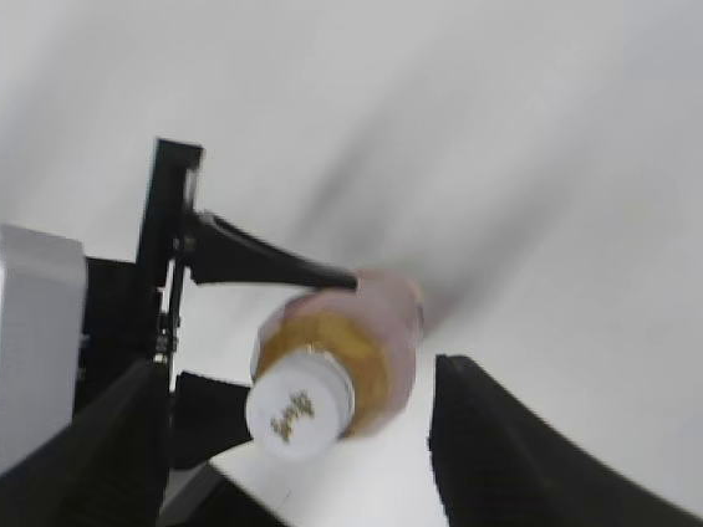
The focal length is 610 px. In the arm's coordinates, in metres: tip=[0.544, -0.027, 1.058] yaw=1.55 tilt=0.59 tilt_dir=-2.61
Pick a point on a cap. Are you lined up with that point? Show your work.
Cap: at (299, 403)
Where the gripper would land: (398, 360)
Offset right in the picture ~ -0.022 m
Offset up in the picture ~ -0.009 m
Picture right, in the arm's axes = (cos(yaw), sin(yaw)) = (cos(1.55), sin(1.55)) = (0.021, 1.000)
Picture up, in the arm's axes = (-sin(yaw), cos(yaw)) = (-1.000, 0.021)
Move = offset right * picture right + offset up * picture up = -0.022 * (0.021, 1.000) + (-0.009) * (-1.000, 0.021) = (0.009, -0.022) m
Target = tip + move = (0.544, -0.027) + (0.009, -0.022) = (0.553, -0.049) m
Length of the move = sqrt(0.009**2 + (-0.022)**2) = 0.024 m
Lined up (within 0.02 m)? 0.024 >= 0.02, so no
